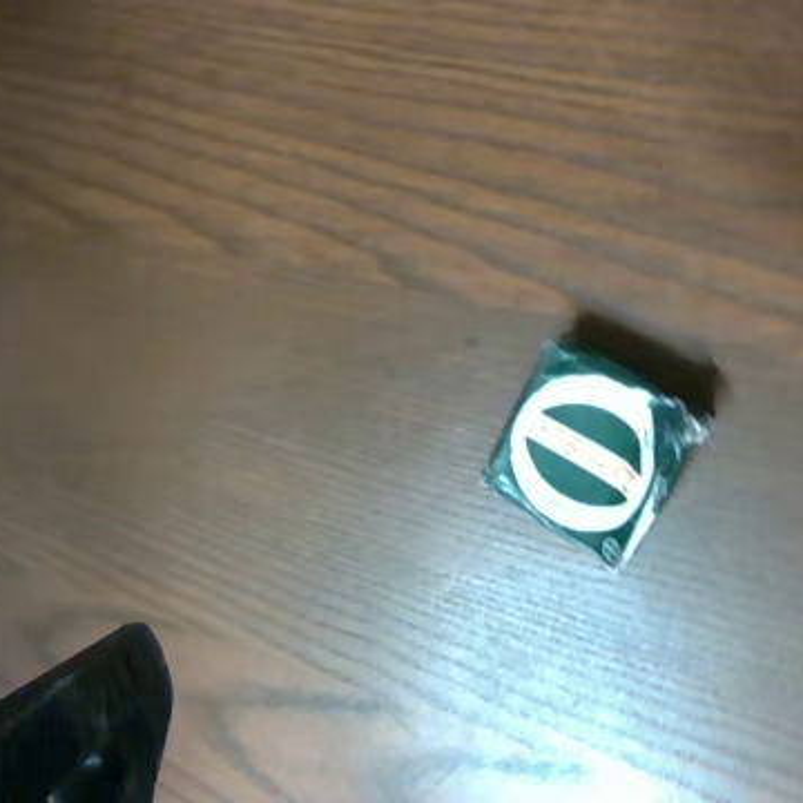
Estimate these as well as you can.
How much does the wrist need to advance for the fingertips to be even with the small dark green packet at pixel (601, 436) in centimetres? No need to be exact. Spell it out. fifteen centimetres
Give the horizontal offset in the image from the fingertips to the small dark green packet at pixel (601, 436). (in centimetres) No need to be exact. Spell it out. three centimetres right
